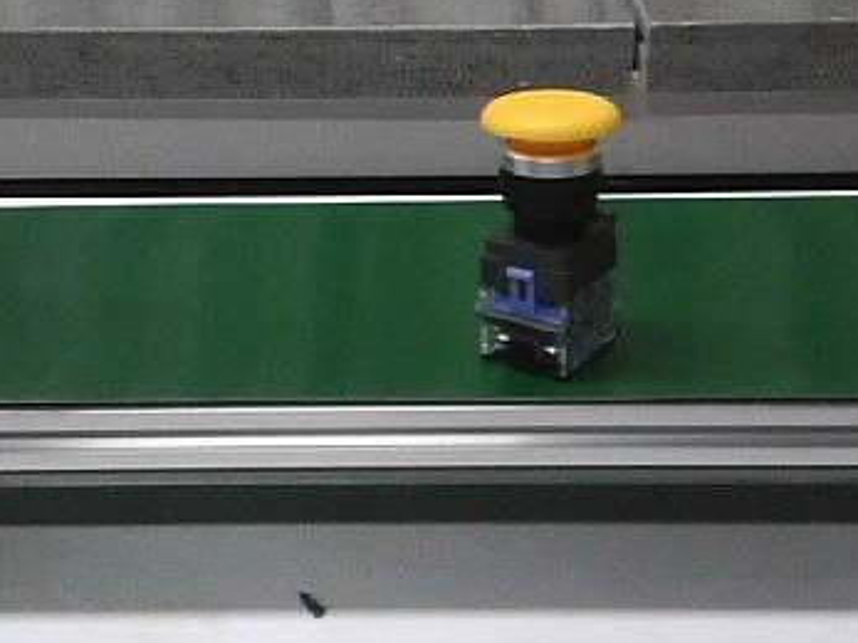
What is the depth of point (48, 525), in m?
0.402
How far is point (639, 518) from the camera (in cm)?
40.0
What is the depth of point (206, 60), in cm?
65.0
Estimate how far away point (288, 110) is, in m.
0.682
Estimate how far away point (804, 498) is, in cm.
40.9
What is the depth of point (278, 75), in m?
0.653
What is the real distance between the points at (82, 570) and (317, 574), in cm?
7.4
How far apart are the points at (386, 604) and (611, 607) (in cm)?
6.7
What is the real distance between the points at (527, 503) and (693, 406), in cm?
9.1
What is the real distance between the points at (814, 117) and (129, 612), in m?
0.469
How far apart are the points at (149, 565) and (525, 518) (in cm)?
12.1
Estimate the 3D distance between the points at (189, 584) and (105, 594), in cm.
2.5
